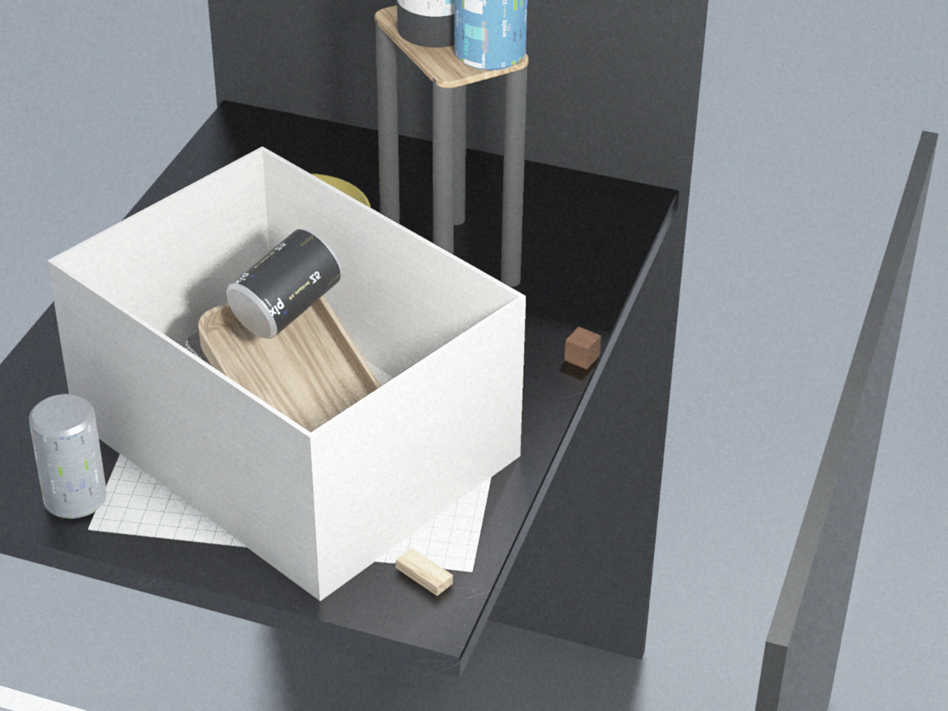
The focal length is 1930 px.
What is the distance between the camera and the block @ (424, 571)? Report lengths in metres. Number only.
1.96

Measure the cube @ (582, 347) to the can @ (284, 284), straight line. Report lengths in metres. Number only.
0.37

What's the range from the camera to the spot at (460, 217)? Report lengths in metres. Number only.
2.45

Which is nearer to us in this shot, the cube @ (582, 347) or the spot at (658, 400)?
cube @ (582, 347)

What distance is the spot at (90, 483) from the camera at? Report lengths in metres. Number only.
2.01

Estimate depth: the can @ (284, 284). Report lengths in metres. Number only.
2.06

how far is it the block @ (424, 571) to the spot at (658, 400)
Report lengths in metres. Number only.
0.86

